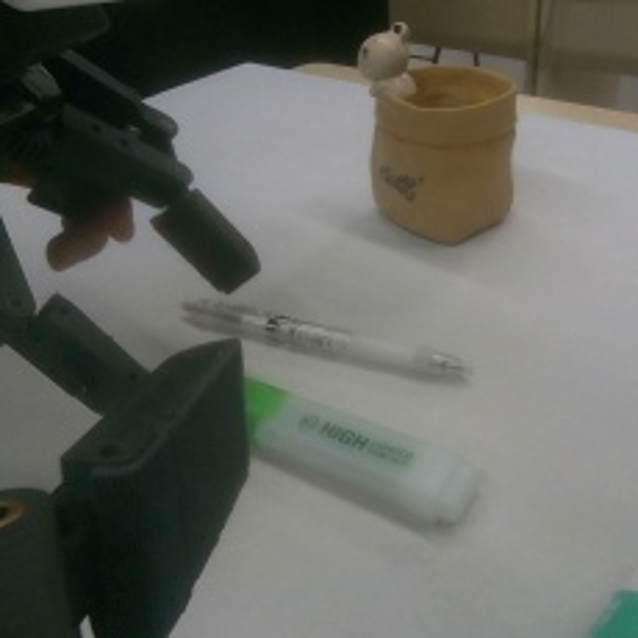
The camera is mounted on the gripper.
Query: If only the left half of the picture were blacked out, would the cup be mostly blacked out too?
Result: no
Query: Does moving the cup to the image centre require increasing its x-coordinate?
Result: no
